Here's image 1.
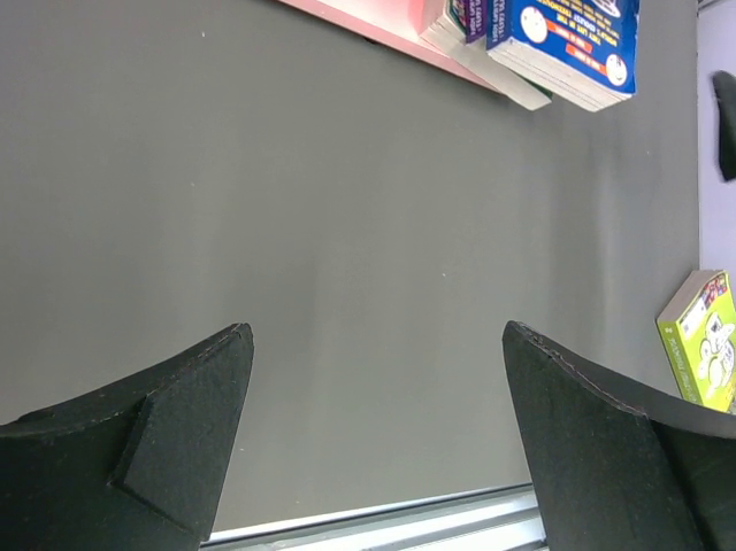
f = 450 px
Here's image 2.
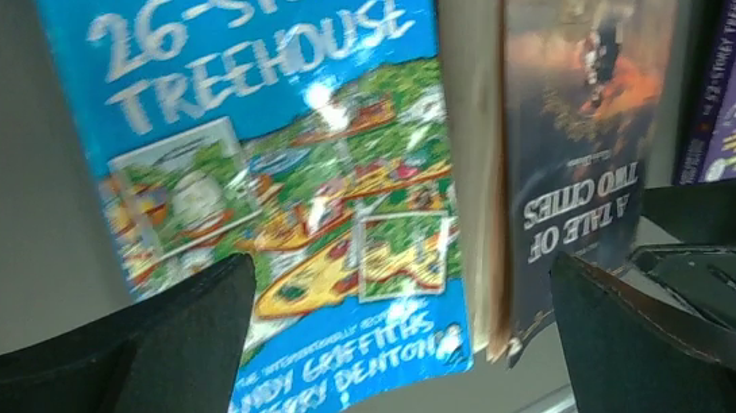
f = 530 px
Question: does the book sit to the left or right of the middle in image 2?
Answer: left

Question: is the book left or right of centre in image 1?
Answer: right

